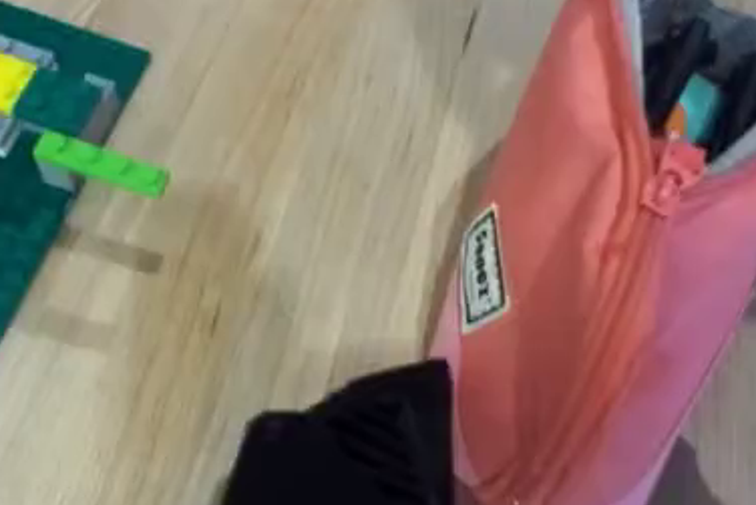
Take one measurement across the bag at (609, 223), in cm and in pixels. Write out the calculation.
Physical size ≈ 8.6 cm
Endpoints: (492, 173), (753, 285)
Size in the image = √((753 − 492)² + (285 − 173)²) = 284 px
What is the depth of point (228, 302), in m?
0.240
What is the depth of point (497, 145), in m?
0.299
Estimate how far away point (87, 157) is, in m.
0.187
